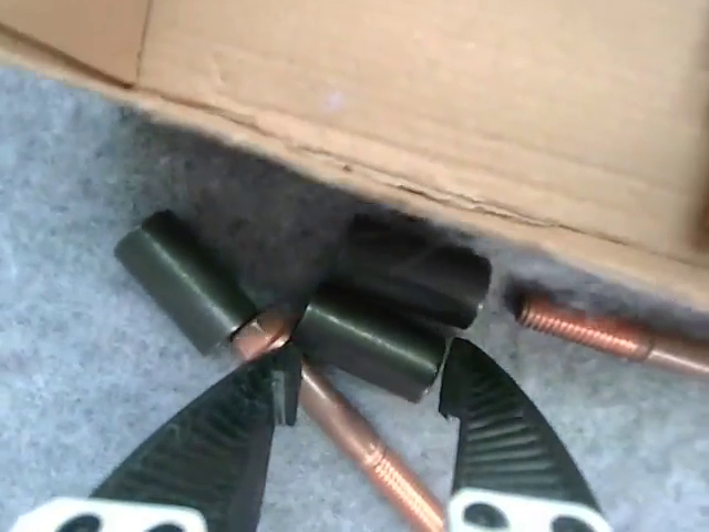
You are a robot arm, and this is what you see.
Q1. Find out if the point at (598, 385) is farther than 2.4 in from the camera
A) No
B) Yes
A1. B

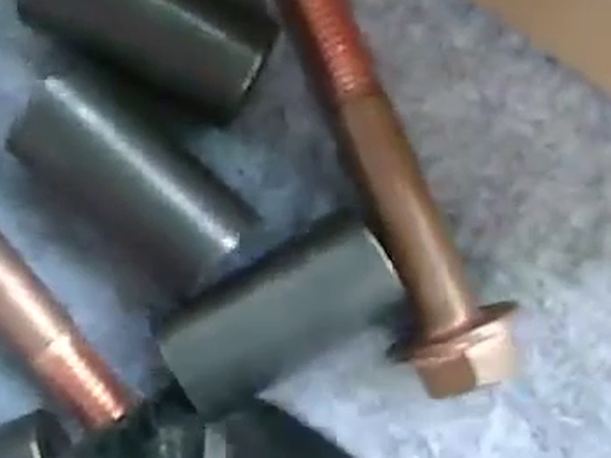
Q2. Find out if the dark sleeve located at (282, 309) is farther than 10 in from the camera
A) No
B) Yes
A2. A

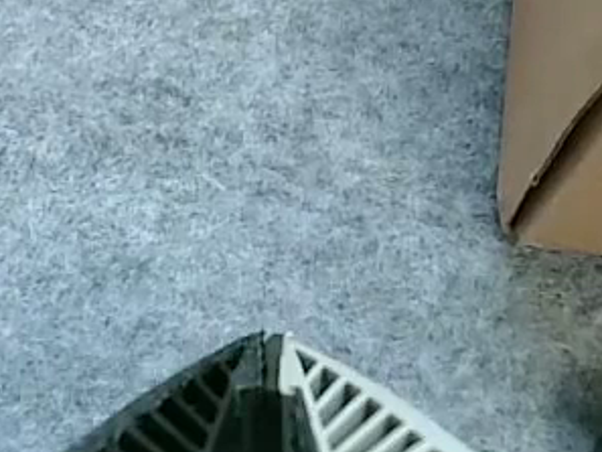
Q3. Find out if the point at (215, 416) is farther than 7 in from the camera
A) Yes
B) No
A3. B

